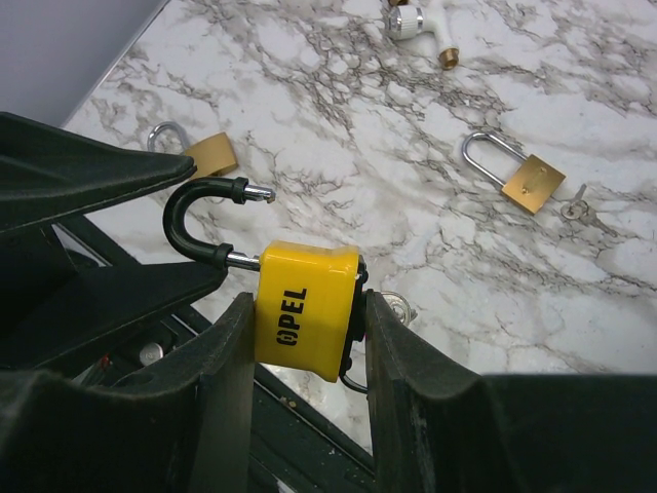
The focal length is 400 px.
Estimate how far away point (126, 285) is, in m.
0.167
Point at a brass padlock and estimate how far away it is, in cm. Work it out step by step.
Position in the image: (535, 182)
Endpoints: (465, 139), (549, 196)
Apparent size = √((549 - 465)² + (196 - 139)²) = 102 px
Real size ≈ 11.4 cm
Distance = focal length × real size / apparent size = 400 × 11.4 / 102 = 44.7 cm
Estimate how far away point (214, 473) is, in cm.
7.7
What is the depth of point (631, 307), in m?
0.413
